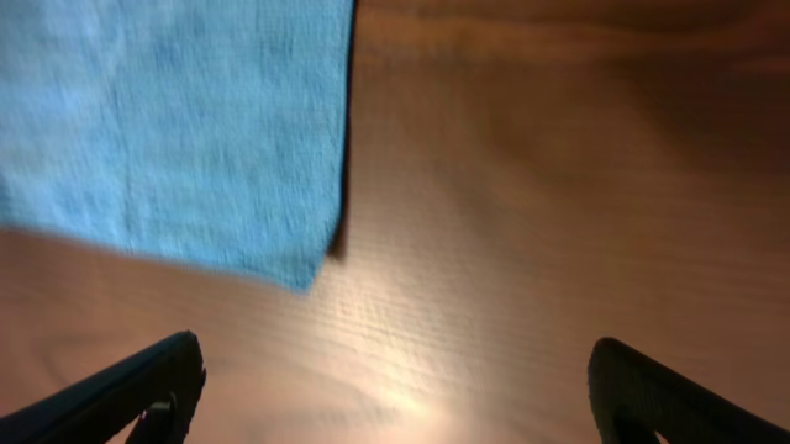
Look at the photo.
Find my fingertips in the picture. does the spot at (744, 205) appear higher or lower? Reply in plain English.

In the picture, the spot at (744, 205) appears higher than the fingertips.

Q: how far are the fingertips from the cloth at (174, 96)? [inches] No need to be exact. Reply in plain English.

Measured at the fingertips, my distance to the cloth at (174, 96) is 8 in.

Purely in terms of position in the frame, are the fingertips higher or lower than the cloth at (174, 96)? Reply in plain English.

In the frame, the fingertips appear lower than the cloth at (174, 96).

